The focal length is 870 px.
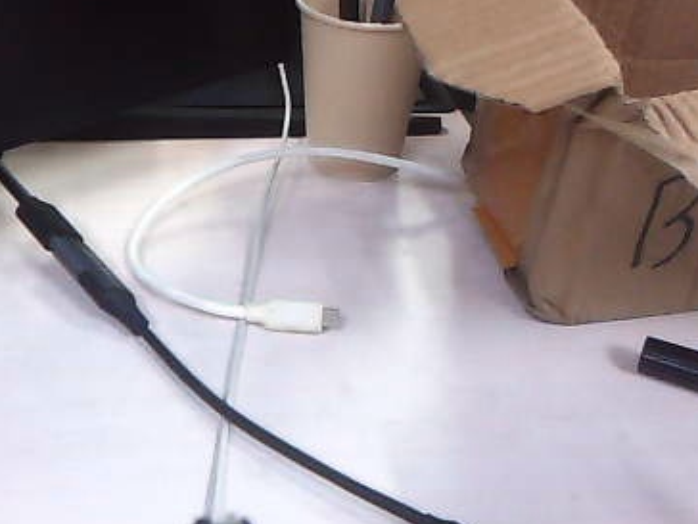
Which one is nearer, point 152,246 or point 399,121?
point 152,246

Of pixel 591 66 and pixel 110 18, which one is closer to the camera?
pixel 591 66

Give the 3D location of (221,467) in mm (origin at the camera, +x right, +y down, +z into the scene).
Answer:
(-44, 70, 301)

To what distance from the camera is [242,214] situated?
0.437 meters

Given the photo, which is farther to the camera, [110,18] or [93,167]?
[93,167]

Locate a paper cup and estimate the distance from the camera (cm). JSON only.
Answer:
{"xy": [357, 81], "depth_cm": 43.9}

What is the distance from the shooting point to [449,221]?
448mm

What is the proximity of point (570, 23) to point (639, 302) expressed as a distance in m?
0.139

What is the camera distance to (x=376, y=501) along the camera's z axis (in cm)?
29.0

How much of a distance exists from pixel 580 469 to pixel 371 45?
22.0 centimetres

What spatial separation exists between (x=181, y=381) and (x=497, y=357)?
0.128 metres

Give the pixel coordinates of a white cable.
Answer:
(290,317)

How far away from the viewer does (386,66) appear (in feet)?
1.424

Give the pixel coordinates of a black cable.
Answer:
(259, 438)

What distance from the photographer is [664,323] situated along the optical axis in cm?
39.2

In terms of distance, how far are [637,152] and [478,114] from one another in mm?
92

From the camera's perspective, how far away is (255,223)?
431mm

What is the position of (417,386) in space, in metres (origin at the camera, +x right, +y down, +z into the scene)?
(0.026, 0.048, 0.343)

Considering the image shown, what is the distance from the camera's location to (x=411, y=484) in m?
0.303

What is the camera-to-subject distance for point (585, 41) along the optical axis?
294 mm
